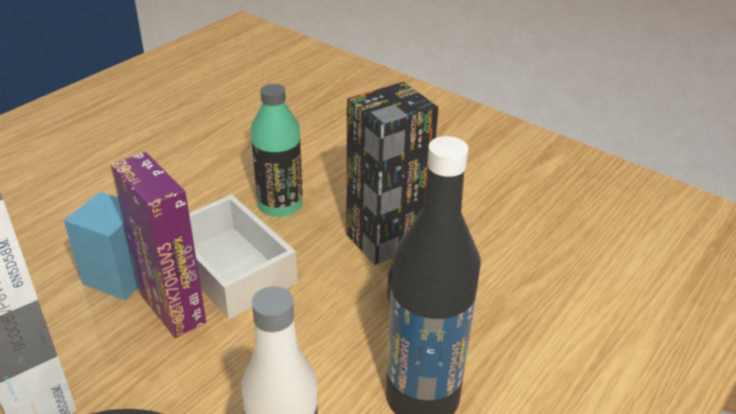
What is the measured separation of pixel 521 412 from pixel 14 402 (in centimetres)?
48.0

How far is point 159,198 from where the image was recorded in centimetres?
71.7

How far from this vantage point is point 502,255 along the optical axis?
37.04 inches

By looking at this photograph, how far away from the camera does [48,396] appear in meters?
0.713

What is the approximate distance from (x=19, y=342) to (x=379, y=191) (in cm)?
39.3

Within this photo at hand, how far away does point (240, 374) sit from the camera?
0.786 m

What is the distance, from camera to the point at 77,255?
85.2 centimetres

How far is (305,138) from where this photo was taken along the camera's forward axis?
1138 millimetres

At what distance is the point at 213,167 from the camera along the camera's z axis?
1.075m

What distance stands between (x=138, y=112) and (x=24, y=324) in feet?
1.932

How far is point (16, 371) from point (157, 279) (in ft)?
0.532

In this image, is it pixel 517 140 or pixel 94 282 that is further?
pixel 517 140

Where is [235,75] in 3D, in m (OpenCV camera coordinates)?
(-0.225, -0.224, 1.287)

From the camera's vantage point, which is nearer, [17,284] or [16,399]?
[17,284]

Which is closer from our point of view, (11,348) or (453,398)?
(11,348)

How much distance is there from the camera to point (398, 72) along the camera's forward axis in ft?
4.285

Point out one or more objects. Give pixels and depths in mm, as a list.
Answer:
- box (102, 246): 822 mm
- bottle (433, 292): 629 mm

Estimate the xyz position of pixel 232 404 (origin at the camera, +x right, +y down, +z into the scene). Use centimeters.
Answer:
(-13.5, 19.7, 75.6)
